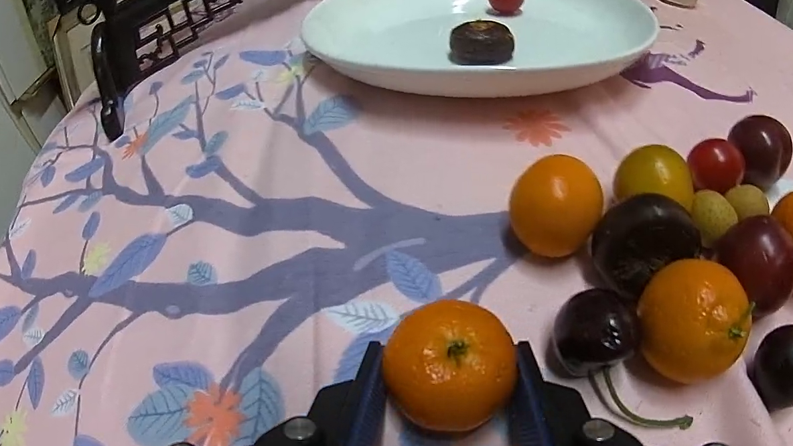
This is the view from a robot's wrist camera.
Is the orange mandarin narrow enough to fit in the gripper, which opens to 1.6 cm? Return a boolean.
false
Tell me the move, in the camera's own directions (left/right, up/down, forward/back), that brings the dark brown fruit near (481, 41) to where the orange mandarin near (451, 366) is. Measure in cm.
left: 2.0, down: 15.5, back: 12.8
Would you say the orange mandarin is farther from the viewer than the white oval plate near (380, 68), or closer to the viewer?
closer
